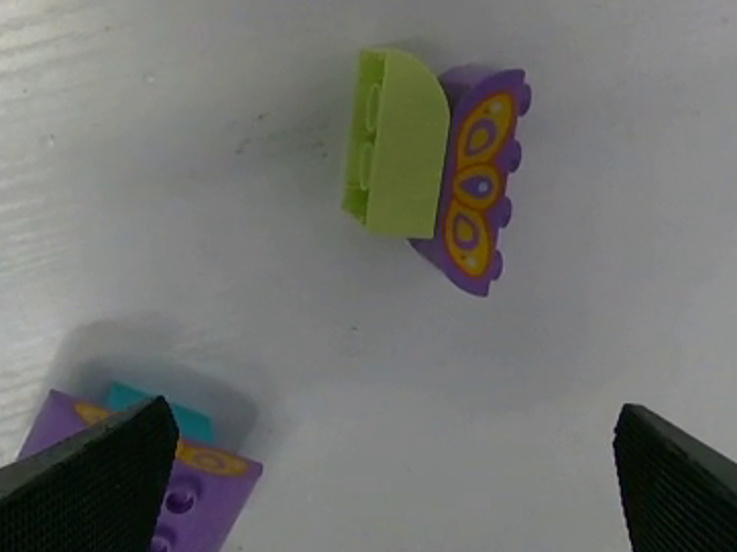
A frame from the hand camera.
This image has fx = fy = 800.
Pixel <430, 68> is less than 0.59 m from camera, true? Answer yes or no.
Yes
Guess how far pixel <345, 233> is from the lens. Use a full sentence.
Pixel <345, 233> is at a depth of 0.244 m.
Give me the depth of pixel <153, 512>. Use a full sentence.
From the look of it, pixel <153, 512> is 0.142 m from the camera.
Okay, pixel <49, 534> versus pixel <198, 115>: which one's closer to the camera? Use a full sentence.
From the camera's viewpoint, the closer of pixel <49, 534> and pixel <198, 115> is pixel <49, 534>.
